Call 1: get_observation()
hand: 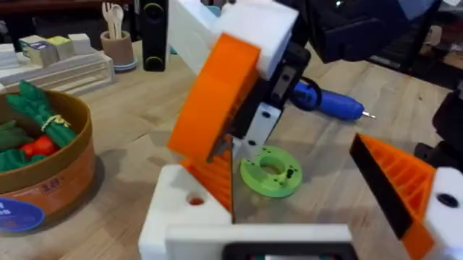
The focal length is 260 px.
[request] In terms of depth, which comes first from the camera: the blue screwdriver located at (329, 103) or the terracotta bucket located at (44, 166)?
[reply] terracotta bucket
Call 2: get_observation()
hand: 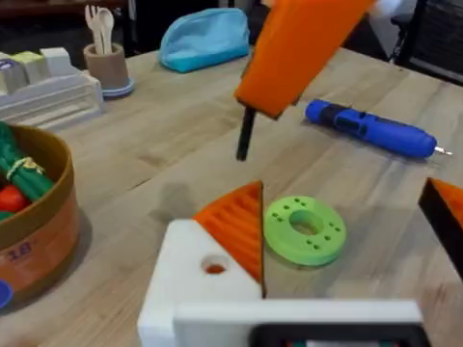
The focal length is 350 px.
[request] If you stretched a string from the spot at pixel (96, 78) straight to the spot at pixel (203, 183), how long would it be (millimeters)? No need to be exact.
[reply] 271
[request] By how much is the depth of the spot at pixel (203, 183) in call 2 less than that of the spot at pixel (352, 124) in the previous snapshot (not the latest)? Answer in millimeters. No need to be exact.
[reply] 97
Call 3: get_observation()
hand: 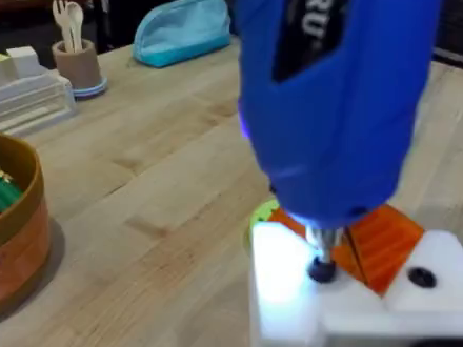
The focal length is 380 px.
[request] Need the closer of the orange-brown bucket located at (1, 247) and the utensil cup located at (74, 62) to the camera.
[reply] orange-brown bucket
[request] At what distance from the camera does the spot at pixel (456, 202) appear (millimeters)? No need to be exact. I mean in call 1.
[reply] 107
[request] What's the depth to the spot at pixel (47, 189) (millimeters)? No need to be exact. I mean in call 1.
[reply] 249
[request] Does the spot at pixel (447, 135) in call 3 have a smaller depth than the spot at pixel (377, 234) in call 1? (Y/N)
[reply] N
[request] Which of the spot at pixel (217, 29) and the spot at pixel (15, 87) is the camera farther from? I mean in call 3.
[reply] spot at pixel (217, 29)
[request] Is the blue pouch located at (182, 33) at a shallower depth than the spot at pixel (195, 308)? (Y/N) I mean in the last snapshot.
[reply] N
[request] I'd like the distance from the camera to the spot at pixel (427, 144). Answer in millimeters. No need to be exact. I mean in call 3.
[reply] 556
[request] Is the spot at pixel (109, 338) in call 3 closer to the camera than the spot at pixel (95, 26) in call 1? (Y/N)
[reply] Y
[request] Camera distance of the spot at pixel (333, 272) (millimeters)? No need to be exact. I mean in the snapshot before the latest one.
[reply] 345
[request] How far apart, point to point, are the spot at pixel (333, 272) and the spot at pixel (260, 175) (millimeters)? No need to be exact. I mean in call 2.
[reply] 163
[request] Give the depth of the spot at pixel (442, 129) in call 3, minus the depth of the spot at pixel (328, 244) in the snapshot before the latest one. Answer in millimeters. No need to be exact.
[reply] 249
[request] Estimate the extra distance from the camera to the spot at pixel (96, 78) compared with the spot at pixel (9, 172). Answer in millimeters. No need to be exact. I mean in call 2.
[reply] 270
